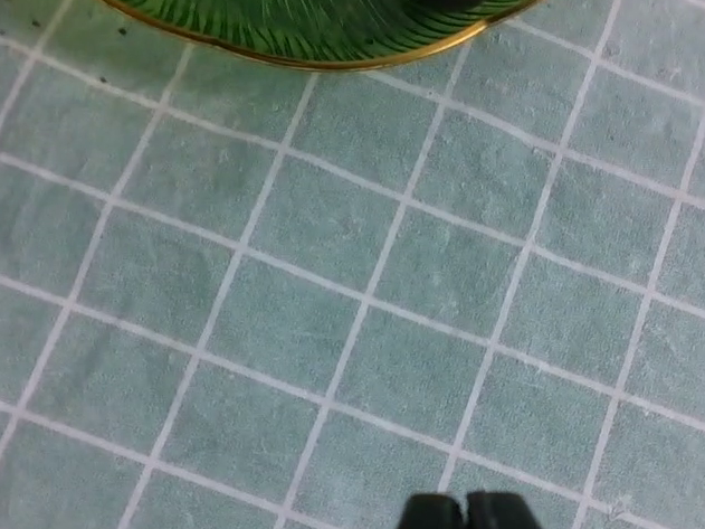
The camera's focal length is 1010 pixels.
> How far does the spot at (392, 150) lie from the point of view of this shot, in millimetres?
376
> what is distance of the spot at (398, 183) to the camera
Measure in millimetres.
374
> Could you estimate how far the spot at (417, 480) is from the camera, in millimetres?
347
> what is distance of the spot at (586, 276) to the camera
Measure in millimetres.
367
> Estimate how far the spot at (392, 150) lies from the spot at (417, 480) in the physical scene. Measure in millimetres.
121
